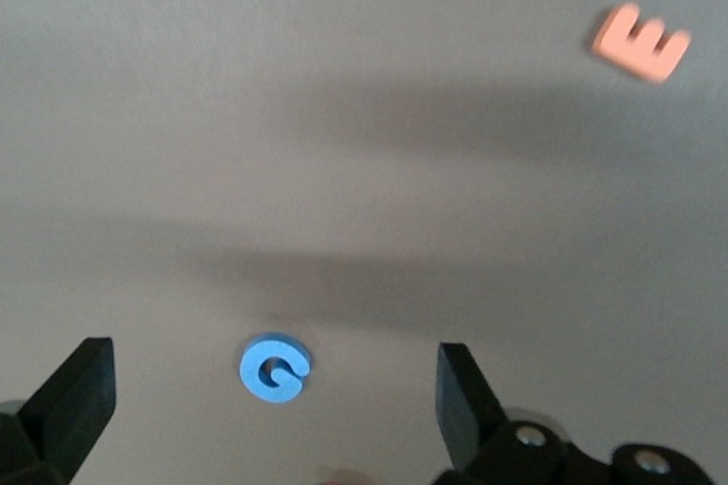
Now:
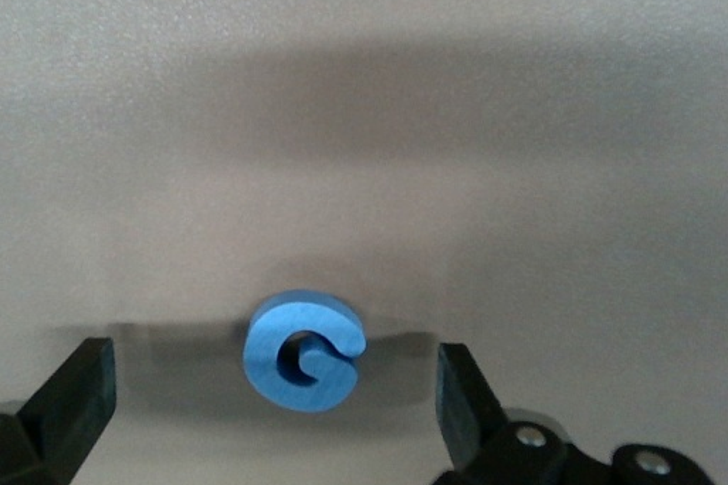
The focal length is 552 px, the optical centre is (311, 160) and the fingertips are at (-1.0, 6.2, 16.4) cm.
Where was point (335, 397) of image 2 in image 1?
[289, 395]
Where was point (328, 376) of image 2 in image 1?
[286, 384]
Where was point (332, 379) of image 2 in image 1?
[288, 385]
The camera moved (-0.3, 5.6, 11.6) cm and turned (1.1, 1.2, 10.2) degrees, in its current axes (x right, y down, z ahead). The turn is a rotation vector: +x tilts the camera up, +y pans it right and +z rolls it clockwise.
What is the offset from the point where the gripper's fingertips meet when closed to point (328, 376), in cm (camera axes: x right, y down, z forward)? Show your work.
In image 1: (286, 384)
Lens distortion: small
Corrected for the turn = (286, 384) rotated by (-1.1, -1.2, -10.2) degrees = (316, 398)
Disparity in y = 398 - 376 = 22 px
Pixels from centre = 398 - 160 = 238 px
Depth = (focal length * move down - pixels from centre * move ahead) / disparity = (552 * 5.6 - 238 * 11.6) / 22 = (3091.2 - 2760.8) / 22 = 330.4 / 22 = 15.0 cm
Right of the camera = (x - centre x) * depth / focal length = (328 - 311) * 15.0 / 552 = 0.5 cm
Down from the camera = (y - centre y) * depth / focal length = (376 - 160) * 15.0 / 552 = 5.9 cm
From the fingertips = (right, down, depth) - fingertips = (0.5, 5.9, 15.0) - (-1.0, 6.2, 16.4) = (1.5, -0.3, -1.4) cm
Would the fingertips close on that exact spot? yes
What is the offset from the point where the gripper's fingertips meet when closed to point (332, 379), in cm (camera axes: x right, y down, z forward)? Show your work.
In image 1: (288, 385)
Lens distortion: small, but the shift is too small to rely on once the turn is undone
Depth ≈ 14.5 cm
Right of the camera = (x - centre x) * depth / focal length = (332 - 311) * 14.5 / 552 = 0.6 cm
Down from the camera = (y - centre y) * depth / focal length = (379 - 160) * 14.5 / 552 = 5.8 cm
From the fingertips = (right, down, depth) - fingertips = (0.6, 5.8, 14.5) - (-1.0, 6.2, 16.4) = (1.6, -0.4, -1.9) cm
Would the fingertips close on that exact spot? yes
